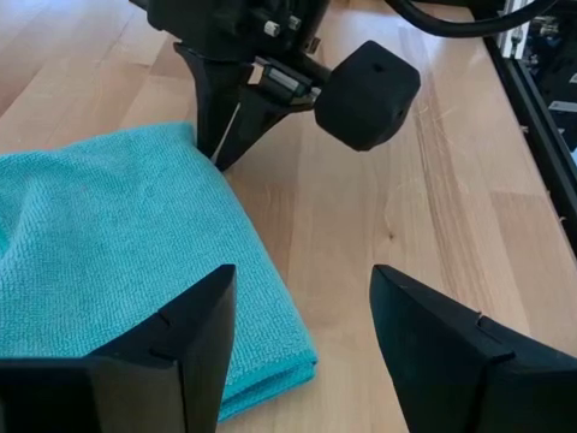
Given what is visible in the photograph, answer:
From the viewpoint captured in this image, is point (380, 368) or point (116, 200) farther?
point (116, 200)

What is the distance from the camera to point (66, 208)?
9.39 inches

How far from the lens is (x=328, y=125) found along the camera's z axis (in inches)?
7.40

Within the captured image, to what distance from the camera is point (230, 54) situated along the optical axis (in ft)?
0.689

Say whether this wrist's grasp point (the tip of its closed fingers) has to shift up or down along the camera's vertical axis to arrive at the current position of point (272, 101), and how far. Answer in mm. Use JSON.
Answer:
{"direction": "up", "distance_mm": 89}

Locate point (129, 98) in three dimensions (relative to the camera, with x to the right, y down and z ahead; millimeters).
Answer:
(-136, -101, 325)

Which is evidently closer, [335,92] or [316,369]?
[335,92]

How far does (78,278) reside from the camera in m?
0.217

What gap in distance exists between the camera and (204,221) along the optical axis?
0.807 ft

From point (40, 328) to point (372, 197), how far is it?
0.731ft

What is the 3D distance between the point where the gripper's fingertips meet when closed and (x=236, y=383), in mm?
95

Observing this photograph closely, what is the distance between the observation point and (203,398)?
2.93 inches

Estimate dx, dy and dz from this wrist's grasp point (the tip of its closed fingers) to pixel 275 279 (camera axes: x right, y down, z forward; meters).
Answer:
(-0.011, 0.016, 0.114)

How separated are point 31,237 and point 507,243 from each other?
30.7 cm

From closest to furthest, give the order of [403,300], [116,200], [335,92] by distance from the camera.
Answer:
[403,300] → [335,92] → [116,200]

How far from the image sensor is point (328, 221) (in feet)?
0.879

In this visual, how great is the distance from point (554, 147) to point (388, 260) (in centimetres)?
19.7

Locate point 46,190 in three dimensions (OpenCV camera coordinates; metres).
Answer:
(-0.156, -0.017, 0.240)

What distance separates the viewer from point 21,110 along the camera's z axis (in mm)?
302

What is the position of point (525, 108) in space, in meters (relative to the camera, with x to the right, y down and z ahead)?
(0.216, -0.098, 0.367)

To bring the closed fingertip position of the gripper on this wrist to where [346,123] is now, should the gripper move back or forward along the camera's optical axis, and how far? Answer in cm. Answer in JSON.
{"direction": "forward", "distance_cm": 7.2}

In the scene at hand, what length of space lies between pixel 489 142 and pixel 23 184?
1.180 ft

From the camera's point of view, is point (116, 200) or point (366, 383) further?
point (116, 200)

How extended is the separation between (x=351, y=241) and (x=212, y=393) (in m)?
0.189

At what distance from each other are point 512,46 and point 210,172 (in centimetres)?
35.6

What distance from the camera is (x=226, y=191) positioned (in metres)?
0.260

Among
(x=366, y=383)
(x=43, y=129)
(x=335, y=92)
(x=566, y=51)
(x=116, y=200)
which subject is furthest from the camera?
(x=566, y=51)
